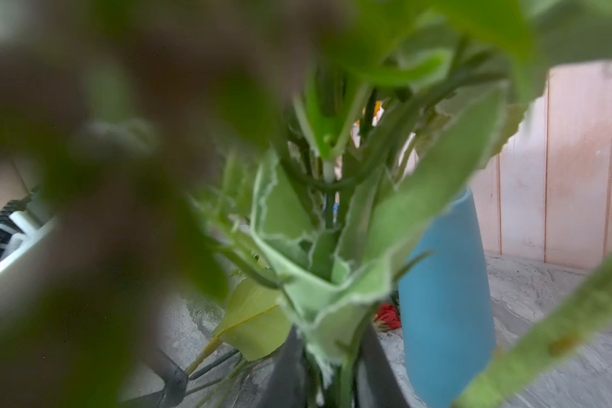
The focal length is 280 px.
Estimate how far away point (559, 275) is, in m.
0.419
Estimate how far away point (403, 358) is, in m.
0.350
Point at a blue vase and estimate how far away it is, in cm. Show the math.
Location: (445, 299)
Endpoints: (400, 306), (490, 297)
Span in pixels = √((490 − 400)² + (306 − 297)²) = 90 px
Physical span ≈ 8.5 cm
Distance from the camera = focal length × physical span ÷ span in pixels = 280 × 8.5 ÷ 90 = 26.4 cm
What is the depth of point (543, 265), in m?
0.445
